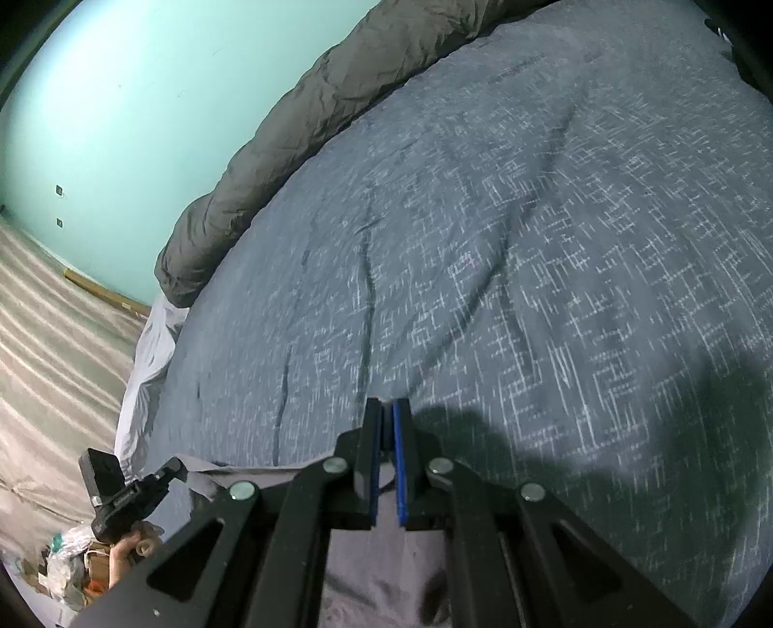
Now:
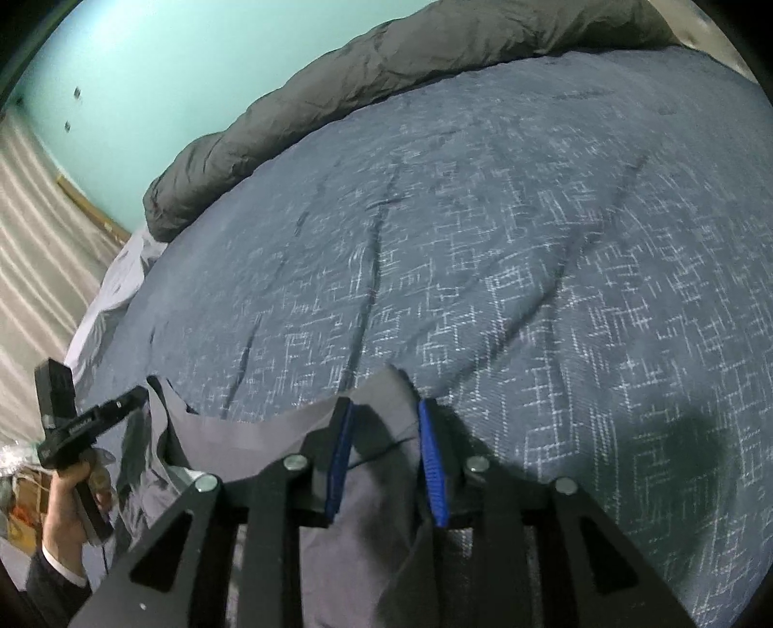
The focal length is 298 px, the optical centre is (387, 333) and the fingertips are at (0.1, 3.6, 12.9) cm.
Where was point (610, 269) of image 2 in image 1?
[547, 228]
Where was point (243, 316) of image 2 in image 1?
[276, 350]
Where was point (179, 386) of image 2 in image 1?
[234, 423]
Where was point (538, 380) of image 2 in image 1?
[498, 334]
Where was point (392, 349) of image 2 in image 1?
[391, 342]
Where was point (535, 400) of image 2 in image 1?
[499, 349]
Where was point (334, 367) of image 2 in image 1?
[352, 367]
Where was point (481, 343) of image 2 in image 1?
[451, 318]
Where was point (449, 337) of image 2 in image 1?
[428, 321]
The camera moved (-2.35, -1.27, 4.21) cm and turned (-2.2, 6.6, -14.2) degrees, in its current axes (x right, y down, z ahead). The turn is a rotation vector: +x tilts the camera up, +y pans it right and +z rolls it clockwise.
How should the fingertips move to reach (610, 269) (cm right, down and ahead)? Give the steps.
Same point in image 1: (547, 228)
Lens distortion: too large to triangulate
Estimated depth ≈ 11.9 cm
Right of the camera ≈ 11.5 cm
Down from the camera ≈ -3.3 cm
Offset = (right, down, depth) - fingertips = (11.5, -3.3, 11.9) - (0.1, 3.6, 12.9) = (11.4, -6.9, -1.0) cm
Between the fingers? no
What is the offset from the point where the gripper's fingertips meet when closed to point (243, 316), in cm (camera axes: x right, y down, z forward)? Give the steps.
Same point in image 1: (276, 350)
Lens distortion: too large to triangulate
Estimated depth ≈ 26.2 cm
Right of the camera ≈ -13.8 cm
Down from the camera ≈ -1.6 cm
Offset = (right, down, depth) - fingertips = (-13.8, -1.6, 26.2) - (0.1, 3.6, 12.9) = (-13.9, -5.2, 13.3) cm
Between the fingers? no
